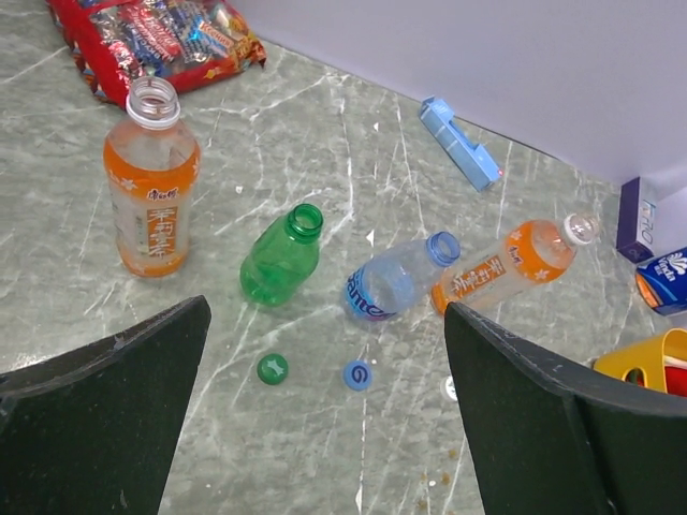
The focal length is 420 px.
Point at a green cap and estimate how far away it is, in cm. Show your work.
Location: (273, 367)
Endpoints: (261, 379), (283, 357)
Size in pixels = sqrt((283 - 261)**2 + (379 - 357)**2) = 31 px
Real size ~ 3.0 cm
Depth = focal length * real size / size in pixels = 420 * 3.0 / 31 = 40.6 cm
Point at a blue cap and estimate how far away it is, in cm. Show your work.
Location: (356, 372)
Endpoints: (347, 385), (368, 365)
Size in pixels = sqrt((368 - 347)**2 + (385 - 365)**2) = 29 px
Real size ~ 3.3 cm
Depth = focal length * real size / size in pixels = 420 * 3.3 / 29 = 47.8 cm
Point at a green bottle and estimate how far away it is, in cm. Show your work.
Location: (282, 260)
Endpoints: (261, 234), (308, 275)
Size in pixels = sqrt((308 - 261)**2 + (275 - 234)**2) = 62 px
Real size ~ 5.6 cm
Depth = focal length * real size / size in pixels = 420 * 5.6 / 62 = 37.9 cm
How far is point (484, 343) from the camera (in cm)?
10.7
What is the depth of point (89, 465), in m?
0.081
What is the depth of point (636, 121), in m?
0.716
